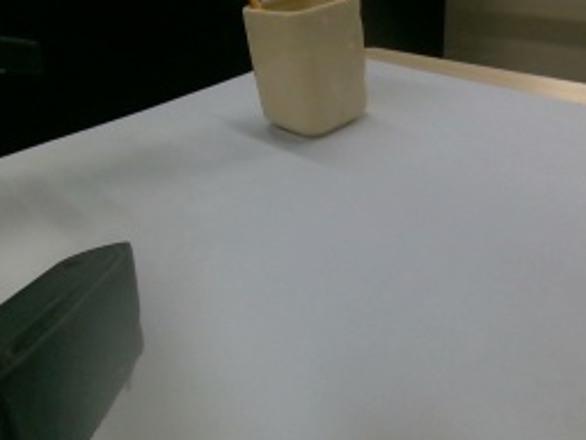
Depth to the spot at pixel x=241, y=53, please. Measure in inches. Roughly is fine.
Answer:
40
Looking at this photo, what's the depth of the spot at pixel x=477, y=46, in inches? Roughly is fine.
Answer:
63
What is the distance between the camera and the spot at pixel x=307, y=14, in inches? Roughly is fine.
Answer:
15
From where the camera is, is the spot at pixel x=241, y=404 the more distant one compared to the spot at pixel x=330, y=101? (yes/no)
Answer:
No.
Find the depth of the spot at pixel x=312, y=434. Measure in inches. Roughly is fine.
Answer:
8
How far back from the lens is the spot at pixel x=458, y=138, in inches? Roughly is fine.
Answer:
16
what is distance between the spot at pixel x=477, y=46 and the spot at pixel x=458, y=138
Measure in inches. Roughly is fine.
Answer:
54
